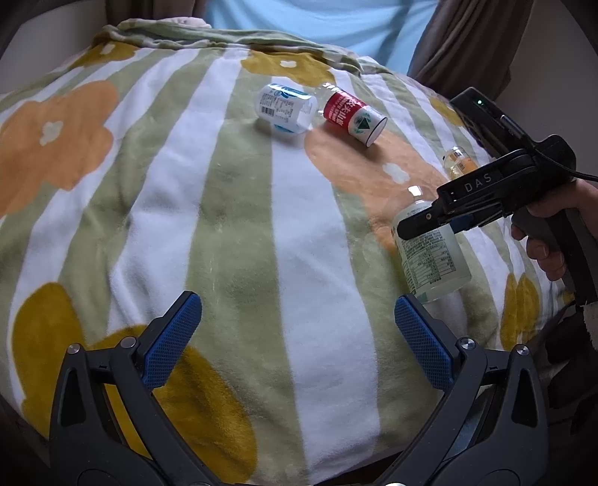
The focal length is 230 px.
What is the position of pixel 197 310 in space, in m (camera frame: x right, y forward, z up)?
(-0.051, 0.103, -0.041)

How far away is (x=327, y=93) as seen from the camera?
323 millimetres

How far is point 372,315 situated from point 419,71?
1239mm

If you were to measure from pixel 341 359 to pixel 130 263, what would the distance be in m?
0.181

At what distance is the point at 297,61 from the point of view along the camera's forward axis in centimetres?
48.8

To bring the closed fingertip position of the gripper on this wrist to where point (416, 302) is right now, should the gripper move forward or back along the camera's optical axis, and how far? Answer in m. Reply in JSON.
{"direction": "back", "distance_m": 0.034}

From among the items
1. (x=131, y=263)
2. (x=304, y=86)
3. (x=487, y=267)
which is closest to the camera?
(x=131, y=263)

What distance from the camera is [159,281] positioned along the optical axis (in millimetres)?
147

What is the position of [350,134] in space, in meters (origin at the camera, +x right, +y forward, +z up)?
(0.084, 0.341, 0.153)

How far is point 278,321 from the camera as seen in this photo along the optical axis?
0.157 m

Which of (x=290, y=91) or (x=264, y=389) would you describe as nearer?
(x=264, y=389)

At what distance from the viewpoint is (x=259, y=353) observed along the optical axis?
0.139 metres

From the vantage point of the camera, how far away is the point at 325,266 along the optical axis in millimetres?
196

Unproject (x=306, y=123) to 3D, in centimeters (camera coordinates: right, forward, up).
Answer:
(1.2, 31.9, 15.8)

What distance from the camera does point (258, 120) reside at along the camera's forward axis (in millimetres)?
315

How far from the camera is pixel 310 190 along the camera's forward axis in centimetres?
24.8

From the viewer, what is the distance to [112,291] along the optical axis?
0.428 feet

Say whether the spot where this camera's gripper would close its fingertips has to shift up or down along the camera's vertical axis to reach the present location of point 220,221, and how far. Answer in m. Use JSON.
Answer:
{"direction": "up", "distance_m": 0.042}

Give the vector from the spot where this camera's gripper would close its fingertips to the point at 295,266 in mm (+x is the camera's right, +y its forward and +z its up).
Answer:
(-2, 57, 4)

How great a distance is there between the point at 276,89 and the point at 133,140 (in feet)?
0.683

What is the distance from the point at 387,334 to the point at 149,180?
0.272 meters

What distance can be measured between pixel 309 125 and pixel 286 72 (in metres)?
0.241

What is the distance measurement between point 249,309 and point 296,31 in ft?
3.836

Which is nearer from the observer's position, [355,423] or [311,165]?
[355,423]

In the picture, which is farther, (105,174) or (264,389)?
(105,174)

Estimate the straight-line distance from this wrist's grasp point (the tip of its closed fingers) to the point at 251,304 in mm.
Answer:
48

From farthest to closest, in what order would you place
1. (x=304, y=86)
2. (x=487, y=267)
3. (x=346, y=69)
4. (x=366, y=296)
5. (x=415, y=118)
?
(x=346, y=69), (x=415, y=118), (x=304, y=86), (x=487, y=267), (x=366, y=296)
